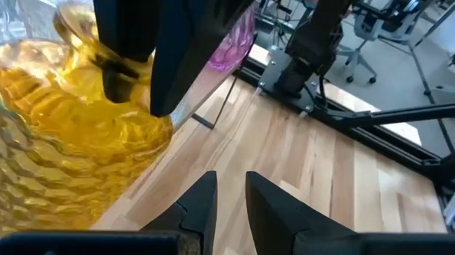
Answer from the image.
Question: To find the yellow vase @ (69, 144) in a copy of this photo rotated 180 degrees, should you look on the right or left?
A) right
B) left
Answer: A)

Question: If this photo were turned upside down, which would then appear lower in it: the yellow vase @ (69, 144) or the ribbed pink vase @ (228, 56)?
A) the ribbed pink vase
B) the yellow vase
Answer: A)

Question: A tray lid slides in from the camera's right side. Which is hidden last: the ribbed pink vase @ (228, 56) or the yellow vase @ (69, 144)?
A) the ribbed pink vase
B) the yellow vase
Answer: B)

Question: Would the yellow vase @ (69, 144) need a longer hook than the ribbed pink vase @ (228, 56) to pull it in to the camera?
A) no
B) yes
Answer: A)

